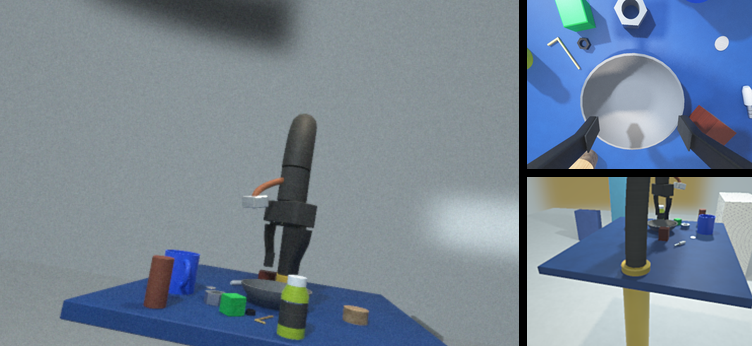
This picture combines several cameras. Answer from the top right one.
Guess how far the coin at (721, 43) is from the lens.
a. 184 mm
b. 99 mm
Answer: a.
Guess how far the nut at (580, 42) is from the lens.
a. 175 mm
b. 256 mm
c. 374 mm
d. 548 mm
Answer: a.
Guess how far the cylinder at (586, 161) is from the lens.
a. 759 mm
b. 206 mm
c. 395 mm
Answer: b.
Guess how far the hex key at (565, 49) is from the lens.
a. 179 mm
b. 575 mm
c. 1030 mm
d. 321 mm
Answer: a.
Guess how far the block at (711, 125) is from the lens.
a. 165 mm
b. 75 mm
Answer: a.
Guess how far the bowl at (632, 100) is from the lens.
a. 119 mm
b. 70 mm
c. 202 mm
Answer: c.
